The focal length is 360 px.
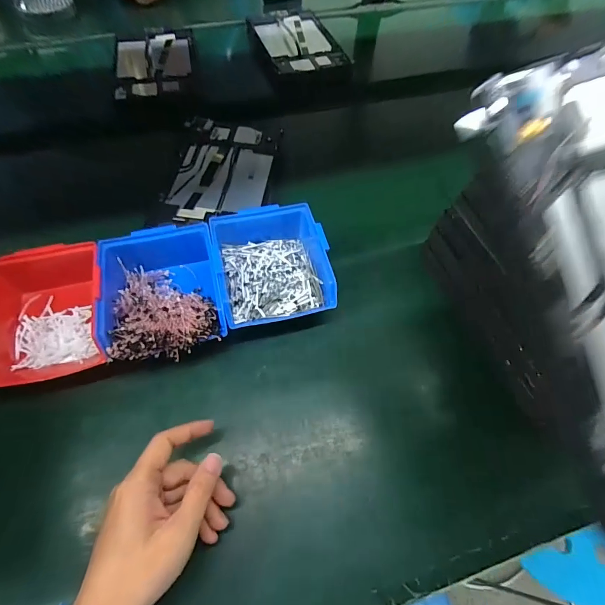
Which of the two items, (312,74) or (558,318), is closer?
(558,318)

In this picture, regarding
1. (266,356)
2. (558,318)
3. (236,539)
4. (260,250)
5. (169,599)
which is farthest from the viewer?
(260,250)

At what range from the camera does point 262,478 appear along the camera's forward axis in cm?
35.1

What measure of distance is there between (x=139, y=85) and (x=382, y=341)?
0.60m

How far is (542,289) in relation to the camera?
0.17m

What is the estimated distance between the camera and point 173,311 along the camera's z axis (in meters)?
0.38

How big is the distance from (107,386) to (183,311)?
10.6cm

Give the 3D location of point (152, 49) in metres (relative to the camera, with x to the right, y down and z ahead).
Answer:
(-0.284, -0.478, 0.683)

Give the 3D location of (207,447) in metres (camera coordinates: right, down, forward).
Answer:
(-0.093, 0.142, 0.355)

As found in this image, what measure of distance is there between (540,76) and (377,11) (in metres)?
0.91

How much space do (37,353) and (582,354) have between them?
1.556 ft

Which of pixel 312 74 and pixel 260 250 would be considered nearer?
pixel 260 250

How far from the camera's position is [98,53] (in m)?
1.04

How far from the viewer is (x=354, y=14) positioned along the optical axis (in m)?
0.87

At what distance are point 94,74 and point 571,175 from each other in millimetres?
1312

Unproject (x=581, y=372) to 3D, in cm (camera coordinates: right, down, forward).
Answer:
(13.2, 3.3, 17.1)

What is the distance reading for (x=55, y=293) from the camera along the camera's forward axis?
430 millimetres

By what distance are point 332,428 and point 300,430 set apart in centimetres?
3.3

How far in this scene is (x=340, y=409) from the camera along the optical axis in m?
0.38

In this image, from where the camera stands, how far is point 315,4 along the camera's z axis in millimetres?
856

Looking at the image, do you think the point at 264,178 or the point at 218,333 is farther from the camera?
the point at 264,178

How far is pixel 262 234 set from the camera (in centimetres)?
46.5

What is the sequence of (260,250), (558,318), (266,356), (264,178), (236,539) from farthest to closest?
(264,178), (260,250), (266,356), (236,539), (558,318)
